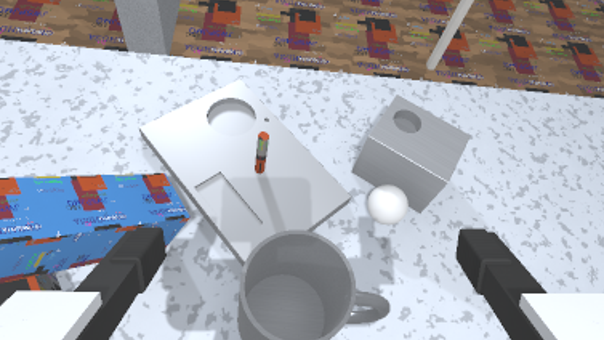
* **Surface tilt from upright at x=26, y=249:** 1°
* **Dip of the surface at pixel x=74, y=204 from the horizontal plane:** 37°
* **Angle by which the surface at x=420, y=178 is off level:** 90°
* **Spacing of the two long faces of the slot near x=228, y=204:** 2.9 cm
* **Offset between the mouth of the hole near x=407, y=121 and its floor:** 1.3 cm
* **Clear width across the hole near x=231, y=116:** 5.1 cm
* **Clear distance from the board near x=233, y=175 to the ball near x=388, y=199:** 1.6 cm
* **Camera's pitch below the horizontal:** 57°
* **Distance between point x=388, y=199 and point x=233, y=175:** 15.1 cm
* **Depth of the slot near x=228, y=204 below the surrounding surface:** 0.4 cm
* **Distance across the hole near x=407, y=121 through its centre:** 2.9 cm
